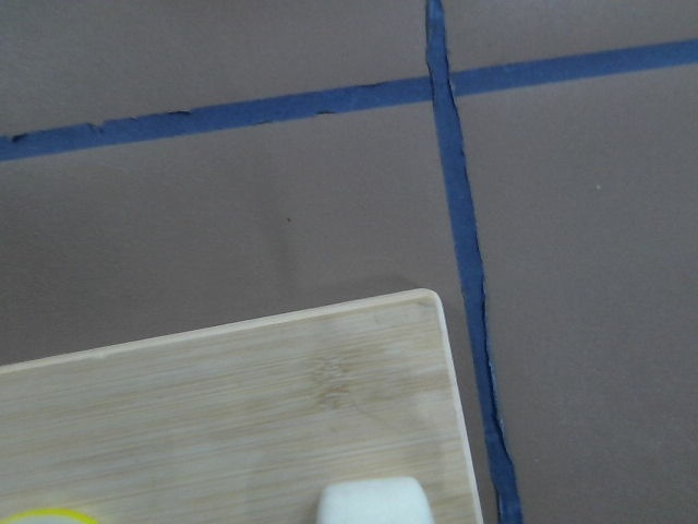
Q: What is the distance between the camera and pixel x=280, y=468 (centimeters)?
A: Approximately 18.0 cm.
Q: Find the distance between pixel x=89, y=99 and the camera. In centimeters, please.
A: Approximately 19.5 cm.
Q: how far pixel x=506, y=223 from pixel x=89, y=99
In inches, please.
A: Approximately 6.6 in.
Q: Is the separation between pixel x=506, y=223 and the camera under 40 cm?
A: Yes.
